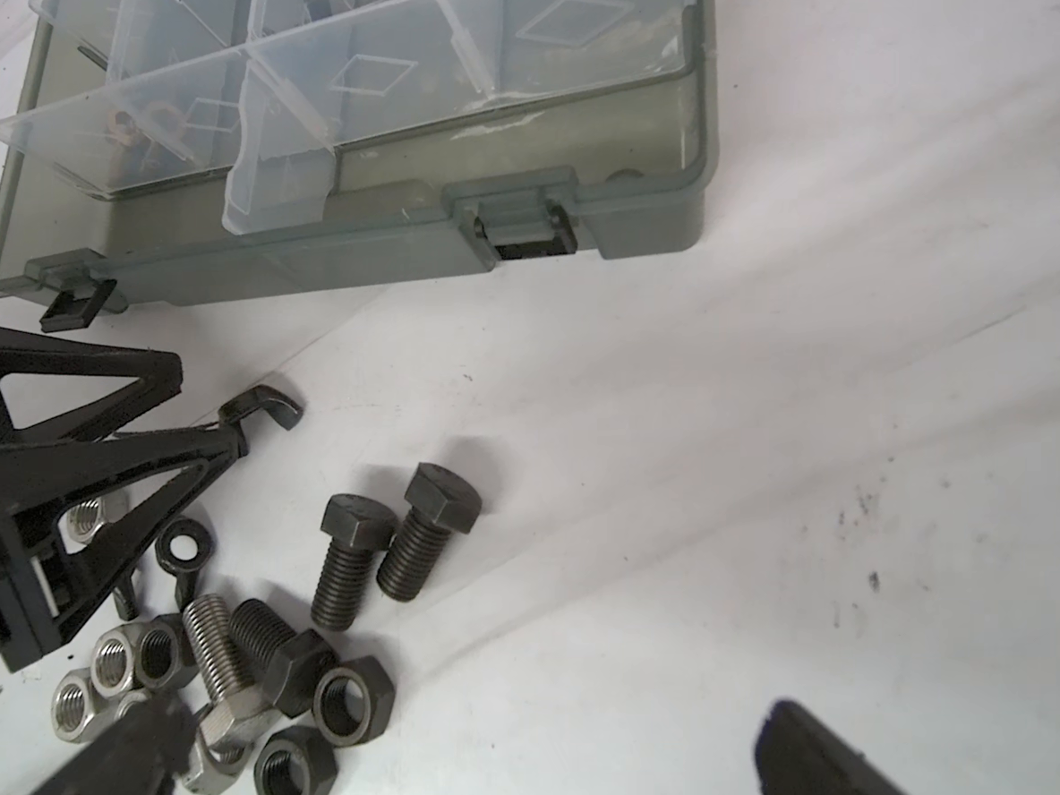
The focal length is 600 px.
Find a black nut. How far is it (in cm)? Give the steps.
Location: (294, 765)
Opposite edges: (255, 784), (336, 764)
Apparent size = √((336 − 255)² + (784 − 764)²) = 83 px
True size ≈ 2.7 cm
Depth = focal length × true size ÷ apparent size = 600 × 2.7 ÷ 83 = 19.5 cm
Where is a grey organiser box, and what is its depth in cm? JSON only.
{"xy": [133, 232], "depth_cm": 30.3}
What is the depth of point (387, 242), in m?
0.191
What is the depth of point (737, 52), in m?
0.201
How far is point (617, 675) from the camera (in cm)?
17.7
